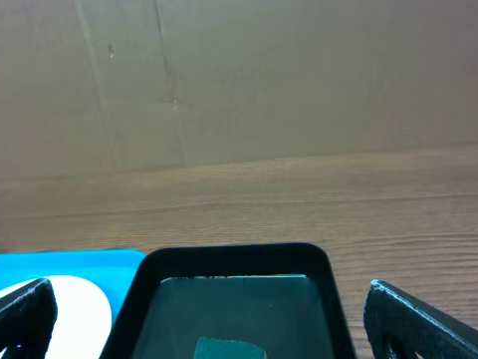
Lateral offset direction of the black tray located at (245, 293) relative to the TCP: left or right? Should be right.
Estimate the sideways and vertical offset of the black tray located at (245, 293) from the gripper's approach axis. It's 37 mm right and 172 mm down in the gripper's frame.
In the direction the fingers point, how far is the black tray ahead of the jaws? That'd be 179 mm.
